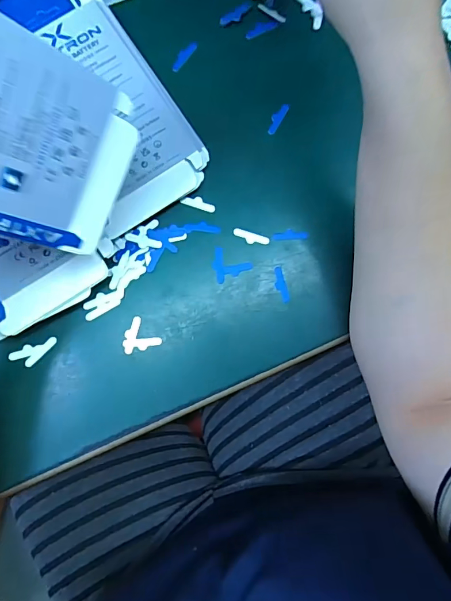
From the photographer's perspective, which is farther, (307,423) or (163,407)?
(307,423)

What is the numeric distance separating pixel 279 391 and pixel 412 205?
0.806 feet

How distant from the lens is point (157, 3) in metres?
0.316

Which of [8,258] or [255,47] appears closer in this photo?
[8,258]

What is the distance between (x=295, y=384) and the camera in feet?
1.364

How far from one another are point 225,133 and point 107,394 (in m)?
0.209

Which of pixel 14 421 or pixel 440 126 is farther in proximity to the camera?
pixel 14 421

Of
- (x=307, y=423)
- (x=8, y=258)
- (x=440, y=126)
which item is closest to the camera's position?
(x=440, y=126)

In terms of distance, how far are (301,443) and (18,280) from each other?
0.943ft

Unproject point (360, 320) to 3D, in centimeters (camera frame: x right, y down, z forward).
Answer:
(8.9, 1.3, 27.7)

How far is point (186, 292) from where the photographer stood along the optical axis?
0.991ft

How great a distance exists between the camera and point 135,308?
0.977 ft

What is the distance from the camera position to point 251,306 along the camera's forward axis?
30.3 centimetres

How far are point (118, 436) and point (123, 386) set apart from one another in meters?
0.034

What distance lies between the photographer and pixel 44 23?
0.298 meters

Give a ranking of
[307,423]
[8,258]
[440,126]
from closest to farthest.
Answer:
[440,126], [8,258], [307,423]

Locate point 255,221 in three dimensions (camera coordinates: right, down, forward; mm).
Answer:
(22, -58, 310)

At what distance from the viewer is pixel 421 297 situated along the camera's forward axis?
237 mm

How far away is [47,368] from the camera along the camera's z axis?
0.958ft

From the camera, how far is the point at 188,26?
31.7cm

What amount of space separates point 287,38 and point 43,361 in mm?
298

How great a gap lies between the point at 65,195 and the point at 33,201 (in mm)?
16

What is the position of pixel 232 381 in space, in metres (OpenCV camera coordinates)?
(0.005, 0.057, 0.297)
